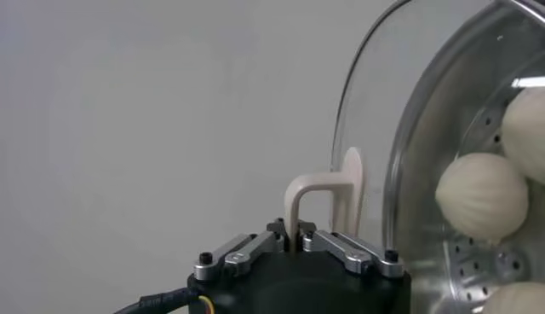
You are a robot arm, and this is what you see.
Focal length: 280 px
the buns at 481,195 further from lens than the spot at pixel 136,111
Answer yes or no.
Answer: no
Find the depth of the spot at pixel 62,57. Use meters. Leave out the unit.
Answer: 0.517
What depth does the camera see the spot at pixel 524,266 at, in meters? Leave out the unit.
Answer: 0.243
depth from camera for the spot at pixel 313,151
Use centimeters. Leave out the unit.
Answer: 52.4
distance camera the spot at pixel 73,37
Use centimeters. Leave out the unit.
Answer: 51.1
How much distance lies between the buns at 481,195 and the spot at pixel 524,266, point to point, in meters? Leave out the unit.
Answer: 0.076
